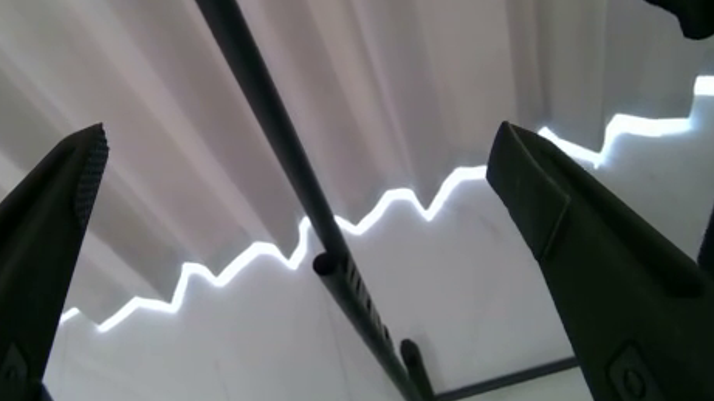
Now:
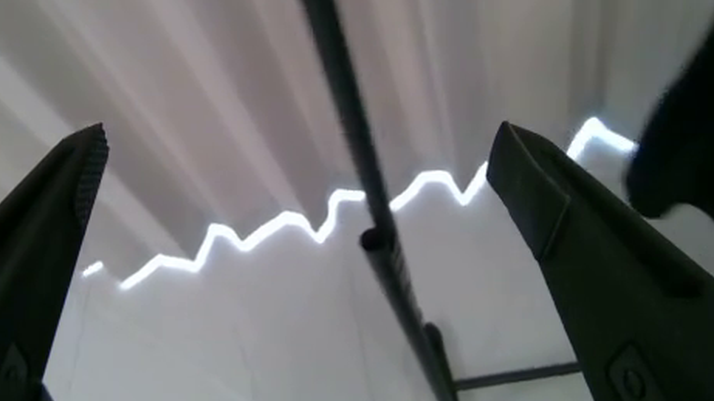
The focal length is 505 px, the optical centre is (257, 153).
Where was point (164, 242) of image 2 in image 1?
[139, 285]
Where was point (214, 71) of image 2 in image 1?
[173, 109]
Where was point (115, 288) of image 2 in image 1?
[93, 333]
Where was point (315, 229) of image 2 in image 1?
[287, 257]
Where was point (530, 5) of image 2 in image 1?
[469, 24]
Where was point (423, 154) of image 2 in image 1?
[385, 172]
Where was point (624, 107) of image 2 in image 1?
[574, 115]
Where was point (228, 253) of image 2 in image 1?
[203, 290]
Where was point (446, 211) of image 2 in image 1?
[413, 228]
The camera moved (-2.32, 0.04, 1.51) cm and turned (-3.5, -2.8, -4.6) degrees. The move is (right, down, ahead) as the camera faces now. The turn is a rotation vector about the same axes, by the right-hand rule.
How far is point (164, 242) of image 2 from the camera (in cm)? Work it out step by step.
Match in image 1: (139, 285)
Lens distortion: small
Without the rotation = (139, 285) rotated by (3.5, 2.8, 4.6) degrees = (157, 243)
Parallax in x = 157 − 164 = -7 px, too small to triangulate
Estimated depth ≈ 134.2 cm
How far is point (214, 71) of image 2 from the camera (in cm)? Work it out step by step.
Match in image 1: (173, 109)
Lens distortion: small
Without the rotation = (173, 109) rotated by (3.5, 2.8, 4.6) degrees = (203, 73)
Parallax in x = 203 − 214 = -11 px
Pixels from centre = 203 − 257 = -54 px
Depth = (focal length × move right − pixels from centre × move ahead) / parallax = (505 × (-2.32) − (-54) × 1.51) / (-11) = (-1171.6 − (-81.54)) / (-11) = -1090.06 / (-11) = 99.1 cm
